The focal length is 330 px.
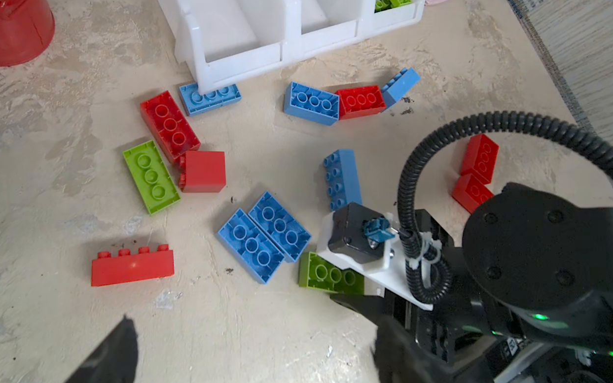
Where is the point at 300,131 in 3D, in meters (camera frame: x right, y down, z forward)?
(-0.010, -0.070, 0.399)

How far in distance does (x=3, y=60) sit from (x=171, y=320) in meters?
0.277

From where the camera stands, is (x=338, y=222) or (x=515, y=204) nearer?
(x=515, y=204)

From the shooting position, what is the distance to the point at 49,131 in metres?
0.276

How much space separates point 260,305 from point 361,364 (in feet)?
0.391

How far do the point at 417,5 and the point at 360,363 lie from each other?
0.441 meters

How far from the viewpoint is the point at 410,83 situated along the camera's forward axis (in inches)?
17.82

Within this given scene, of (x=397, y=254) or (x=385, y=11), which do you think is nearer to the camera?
(x=397, y=254)

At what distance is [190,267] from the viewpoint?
0.312 m

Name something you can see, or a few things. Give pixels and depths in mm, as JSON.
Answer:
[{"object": "red lego", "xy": [132, 267], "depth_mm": 262}]

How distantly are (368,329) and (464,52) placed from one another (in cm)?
44.7

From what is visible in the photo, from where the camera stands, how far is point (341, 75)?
1.469 ft

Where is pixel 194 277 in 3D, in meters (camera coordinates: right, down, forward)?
(-0.108, 0.074, 0.312)

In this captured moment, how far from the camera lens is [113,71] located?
1.028 ft

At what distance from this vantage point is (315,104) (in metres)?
0.398

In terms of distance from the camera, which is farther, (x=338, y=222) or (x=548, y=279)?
(x=338, y=222)

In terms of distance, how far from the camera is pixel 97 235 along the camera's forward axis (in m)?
0.281

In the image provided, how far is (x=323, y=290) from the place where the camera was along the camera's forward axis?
34.6 centimetres
